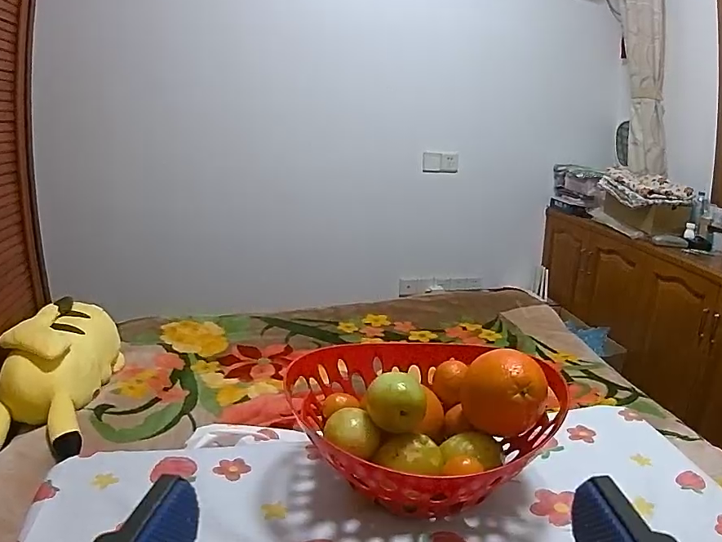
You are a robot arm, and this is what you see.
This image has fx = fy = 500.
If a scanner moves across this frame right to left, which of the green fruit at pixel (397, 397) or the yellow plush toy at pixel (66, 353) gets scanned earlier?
the green fruit
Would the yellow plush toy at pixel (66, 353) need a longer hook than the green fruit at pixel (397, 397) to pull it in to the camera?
yes
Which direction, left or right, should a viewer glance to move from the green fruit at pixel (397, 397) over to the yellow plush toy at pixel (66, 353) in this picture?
left
